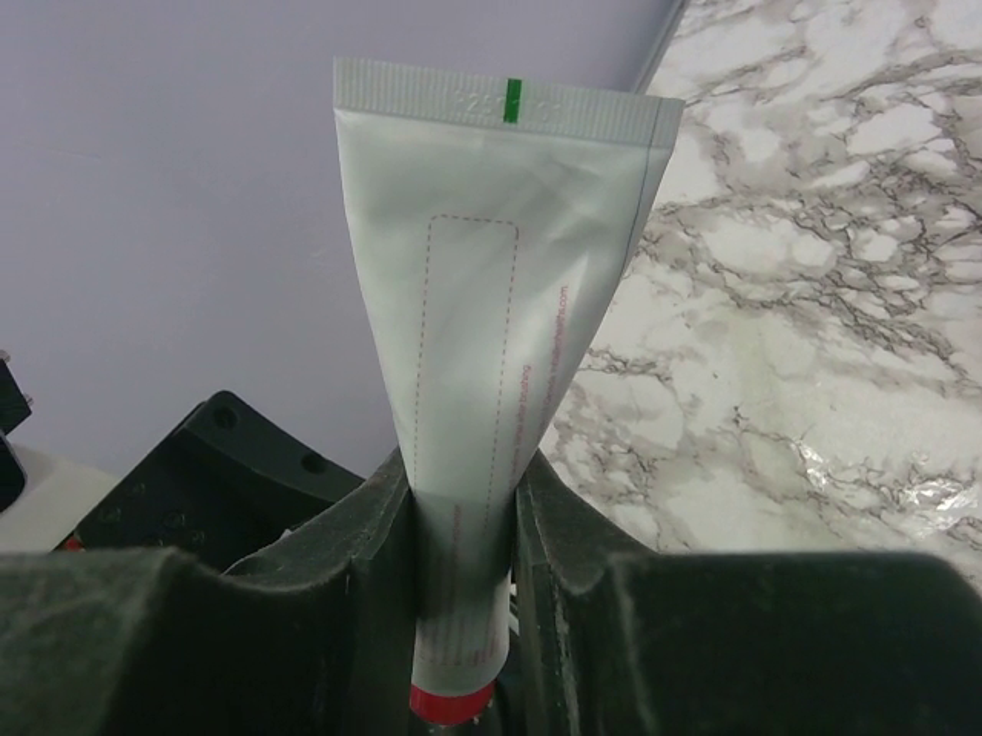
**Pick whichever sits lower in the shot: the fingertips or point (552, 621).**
point (552, 621)

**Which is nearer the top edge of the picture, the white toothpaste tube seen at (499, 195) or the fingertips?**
the white toothpaste tube seen at (499, 195)

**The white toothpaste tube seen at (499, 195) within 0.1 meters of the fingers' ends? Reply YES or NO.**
YES

